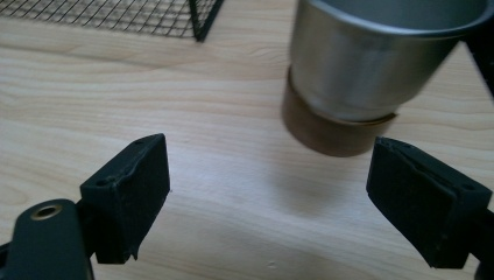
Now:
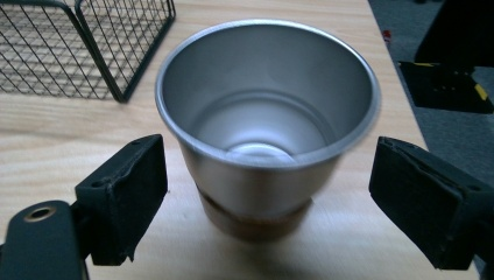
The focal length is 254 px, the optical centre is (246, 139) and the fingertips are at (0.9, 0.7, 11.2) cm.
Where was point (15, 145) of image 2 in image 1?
[109, 69]
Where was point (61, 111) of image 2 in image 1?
[144, 45]
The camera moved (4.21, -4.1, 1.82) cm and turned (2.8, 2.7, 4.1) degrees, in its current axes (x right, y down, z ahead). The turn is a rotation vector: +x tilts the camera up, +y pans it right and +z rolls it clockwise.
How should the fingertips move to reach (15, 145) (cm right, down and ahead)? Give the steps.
Match in image 1: (109, 69)
Lens distortion: small
Without the rotation = (109, 69) rotated by (-2.8, -2.7, -4.1) degrees = (90, 91)
Shift in x = 90 - 15 = 75 px
Pixels from centre = 90 - 246 = -156 px
Depth = (focal length * move right - pixels from centre * move ahead) / shift = (254 * 4.21 - (-156) * 1.82) / 75 = (1069.34 - (-283.92)) / 75 = 1353.26 / 75 = 18.0 cm
Right of the camera = (x - centre x) * depth / focal length = (15 - 246) * 18.0 / 254 = -16.4 cm
Down from the camera = (y - centre y) * depth / focal length = (145 - 139) * 18.0 / 254 = 0.4 cm
Offset = (right, down, depth) - fingertips = (-16.4, 0.4, 18.0) - (0.9, 0.7, 11.2) = (-17.3, -0.3, 6.8) cm
Would closing now pinch that exact spot? no
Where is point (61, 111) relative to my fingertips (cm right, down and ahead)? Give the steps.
Match in image 1: (144, 45)
Lens distortion: small
Without the rotation = (144, 45) rotated by (-2.8, -2.7, -4.1) degrees = (126, 65)
Shift in x = 126 - 61 = 65 px
Pixels from centre = 126 - 246 = -120 px
Depth = (focal length * move right - pixels from centre * move ahead) / shift = (254 * 4.21 - (-120) * 1.82) / 65 = (1069.34 - (-218.4)) / 65 = 1287.74 / 65 = 19.8 cm
Right of the camera: about -14.6 cm
Down from the camera: about -2.2 cm
Offset = (right, down, depth) - fingertips = (-14.6, -2.2, 19.8) - (0.9, 0.7, 11.2) = (-15.5, -2.9, 8.6) cm
Would closing now pinch that exact spot? no
